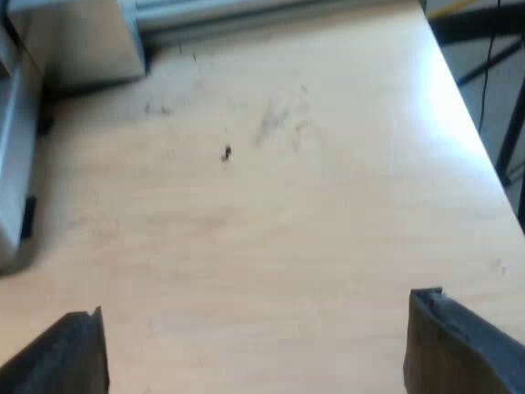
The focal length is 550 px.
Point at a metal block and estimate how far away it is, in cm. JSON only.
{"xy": [76, 35], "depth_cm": 40.3}
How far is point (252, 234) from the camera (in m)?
0.34
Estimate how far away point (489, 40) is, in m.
1.45
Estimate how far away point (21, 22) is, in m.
0.39
